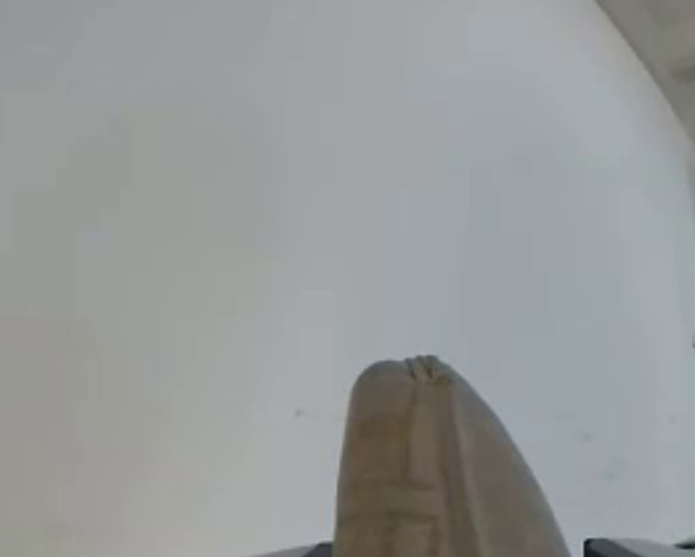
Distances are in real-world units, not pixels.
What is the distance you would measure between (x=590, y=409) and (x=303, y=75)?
746 mm

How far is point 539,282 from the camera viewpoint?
0.644 m

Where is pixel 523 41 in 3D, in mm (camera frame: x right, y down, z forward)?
(358, -551, 798)

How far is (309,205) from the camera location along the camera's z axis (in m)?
0.478

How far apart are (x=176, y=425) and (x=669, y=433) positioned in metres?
1.179

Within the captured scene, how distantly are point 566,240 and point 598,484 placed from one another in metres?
0.509

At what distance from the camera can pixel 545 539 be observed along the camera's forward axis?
0.065m

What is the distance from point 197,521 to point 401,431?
1.164 ft

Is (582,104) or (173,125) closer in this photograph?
(173,125)

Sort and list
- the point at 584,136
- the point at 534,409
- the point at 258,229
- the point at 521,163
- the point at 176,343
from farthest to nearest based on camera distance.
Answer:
the point at 584,136 > the point at 521,163 > the point at 534,409 > the point at 258,229 > the point at 176,343

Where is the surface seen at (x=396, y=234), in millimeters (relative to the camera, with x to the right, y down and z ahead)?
(62, -58, 525)

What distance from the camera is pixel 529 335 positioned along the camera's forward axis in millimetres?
605

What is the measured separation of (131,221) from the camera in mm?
391

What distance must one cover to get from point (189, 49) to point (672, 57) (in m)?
3.001

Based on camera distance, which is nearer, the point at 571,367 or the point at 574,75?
the point at 571,367

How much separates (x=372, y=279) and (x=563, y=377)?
41.4 cm

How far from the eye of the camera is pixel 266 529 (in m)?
0.369

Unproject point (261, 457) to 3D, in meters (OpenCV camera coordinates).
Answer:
(-0.094, 0.176, 0.389)

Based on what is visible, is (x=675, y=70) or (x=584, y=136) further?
(x=675, y=70)

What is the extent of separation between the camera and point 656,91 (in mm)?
1312

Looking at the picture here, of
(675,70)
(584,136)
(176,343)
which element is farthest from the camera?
(675,70)

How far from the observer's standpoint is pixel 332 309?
463 millimetres

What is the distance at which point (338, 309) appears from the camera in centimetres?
46.6
